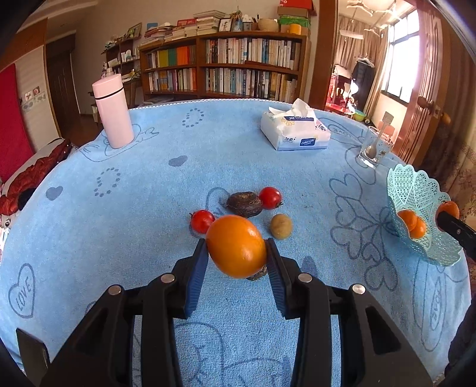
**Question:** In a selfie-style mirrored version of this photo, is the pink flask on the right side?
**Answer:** yes

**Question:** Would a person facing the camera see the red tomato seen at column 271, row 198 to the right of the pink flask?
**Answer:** no

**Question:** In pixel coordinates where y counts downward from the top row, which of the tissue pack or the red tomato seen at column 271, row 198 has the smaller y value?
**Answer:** the tissue pack

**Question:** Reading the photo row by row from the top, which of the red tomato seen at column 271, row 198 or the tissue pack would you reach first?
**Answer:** the tissue pack

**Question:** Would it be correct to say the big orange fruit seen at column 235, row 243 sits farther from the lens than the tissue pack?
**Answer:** no

